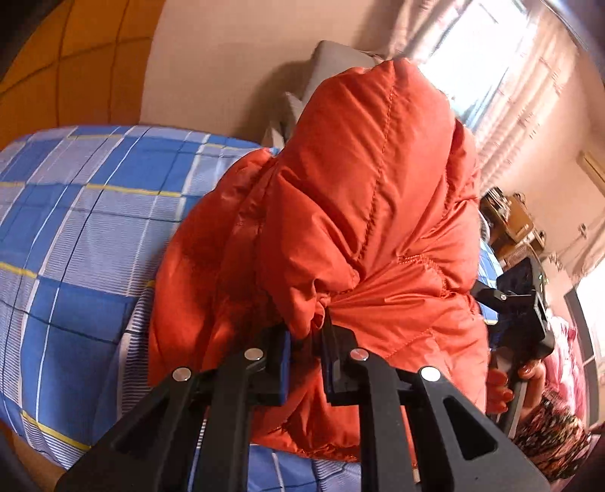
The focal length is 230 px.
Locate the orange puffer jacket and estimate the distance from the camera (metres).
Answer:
(359, 227), 0.106 metres

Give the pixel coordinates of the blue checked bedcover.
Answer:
(76, 227)

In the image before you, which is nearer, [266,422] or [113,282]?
[266,422]

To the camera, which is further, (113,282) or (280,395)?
(113,282)

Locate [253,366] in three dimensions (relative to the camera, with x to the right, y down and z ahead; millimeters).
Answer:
(-16, 38, 70)

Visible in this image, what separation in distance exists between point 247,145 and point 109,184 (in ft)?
0.833

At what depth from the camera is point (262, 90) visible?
1.118m

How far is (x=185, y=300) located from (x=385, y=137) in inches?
5.88

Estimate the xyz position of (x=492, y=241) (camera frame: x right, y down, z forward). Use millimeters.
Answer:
(1670, -97, 1518)

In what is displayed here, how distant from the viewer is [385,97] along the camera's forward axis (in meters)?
0.103

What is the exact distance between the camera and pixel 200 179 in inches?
12.36

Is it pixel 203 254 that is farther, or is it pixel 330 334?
pixel 203 254

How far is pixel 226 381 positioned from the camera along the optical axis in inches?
2.46

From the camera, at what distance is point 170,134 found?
35.2 cm

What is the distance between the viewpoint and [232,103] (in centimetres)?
116.5

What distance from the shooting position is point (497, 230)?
149.3 centimetres

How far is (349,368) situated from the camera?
72 mm

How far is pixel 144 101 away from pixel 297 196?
170.2 cm

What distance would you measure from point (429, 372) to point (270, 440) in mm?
100
